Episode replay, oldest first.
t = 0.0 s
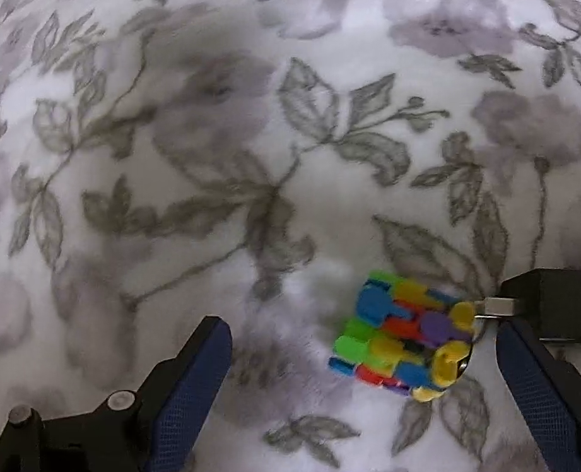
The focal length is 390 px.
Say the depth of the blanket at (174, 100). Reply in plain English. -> Somewhere near 18.0 cm.
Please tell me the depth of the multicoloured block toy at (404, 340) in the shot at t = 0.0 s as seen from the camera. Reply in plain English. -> The multicoloured block toy at (404, 340) in the shot at t = 0.0 s sits about 12.0 cm away.
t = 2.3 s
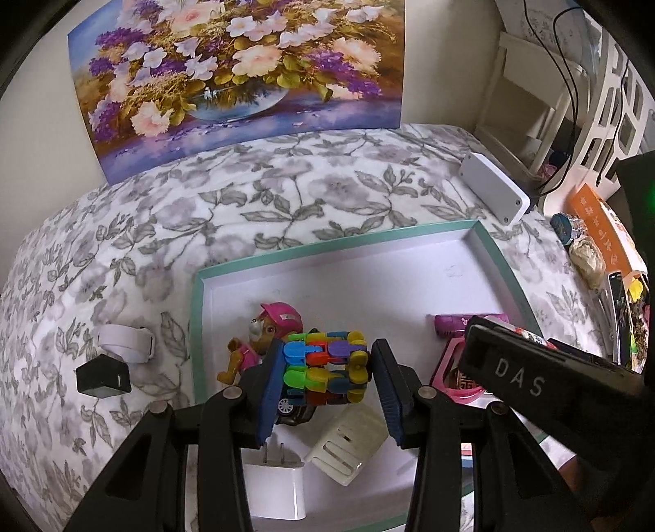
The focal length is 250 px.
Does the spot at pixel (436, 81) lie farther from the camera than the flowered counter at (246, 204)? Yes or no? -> Yes.
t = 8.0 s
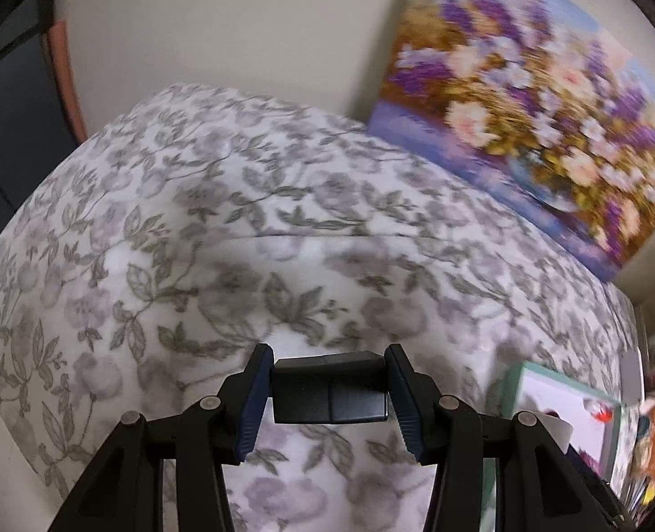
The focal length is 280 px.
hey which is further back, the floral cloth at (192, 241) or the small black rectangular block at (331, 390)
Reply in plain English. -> Probably the floral cloth.
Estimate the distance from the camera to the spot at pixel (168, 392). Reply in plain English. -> 19.1 cm.
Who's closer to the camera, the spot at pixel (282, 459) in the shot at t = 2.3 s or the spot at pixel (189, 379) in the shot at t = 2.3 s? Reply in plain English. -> The spot at pixel (282, 459) in the shot at t = 2.3 s is closest.
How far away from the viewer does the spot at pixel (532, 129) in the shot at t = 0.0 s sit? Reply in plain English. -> 15.8 cm, roughly.
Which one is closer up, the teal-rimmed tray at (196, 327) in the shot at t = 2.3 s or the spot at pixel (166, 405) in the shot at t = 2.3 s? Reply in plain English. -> The spot at pixel (166, 405) in the shot at t = 2.3 s is in front.
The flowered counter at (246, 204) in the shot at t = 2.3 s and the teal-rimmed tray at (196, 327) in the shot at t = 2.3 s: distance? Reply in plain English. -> approx 16.1 cm
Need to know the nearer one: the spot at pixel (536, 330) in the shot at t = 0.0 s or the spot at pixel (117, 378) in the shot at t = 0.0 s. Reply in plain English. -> The spot at pixel (536, 330) in the shot at t = 0.0 s is closer to the camera.
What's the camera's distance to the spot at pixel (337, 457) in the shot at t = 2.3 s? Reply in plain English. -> 11.6 cm, roughly.
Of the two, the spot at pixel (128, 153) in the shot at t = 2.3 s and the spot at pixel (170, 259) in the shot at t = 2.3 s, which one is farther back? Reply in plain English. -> The spot at pixel (128, 153) in the shot at t = 2.3 s is farther.
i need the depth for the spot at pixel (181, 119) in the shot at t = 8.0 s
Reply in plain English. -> That's 39.9 cm.
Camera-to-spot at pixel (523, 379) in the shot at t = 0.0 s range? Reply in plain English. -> Maybe 8.8 cm.
